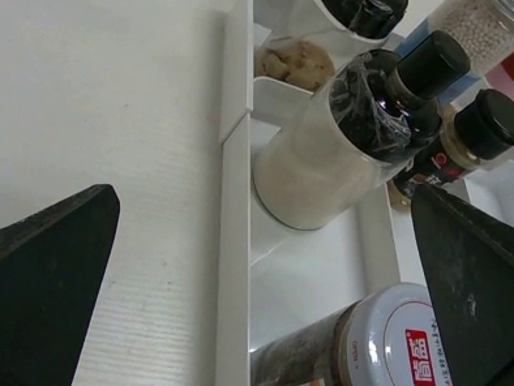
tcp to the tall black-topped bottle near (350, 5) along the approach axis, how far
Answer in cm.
17.2cm ahead.
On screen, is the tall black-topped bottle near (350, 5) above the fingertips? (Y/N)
Y.
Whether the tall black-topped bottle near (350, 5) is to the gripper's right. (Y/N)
Y
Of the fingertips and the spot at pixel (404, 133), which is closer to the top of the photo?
The spot at pixel (404, 133) is closer to the top edge than the fingertips.
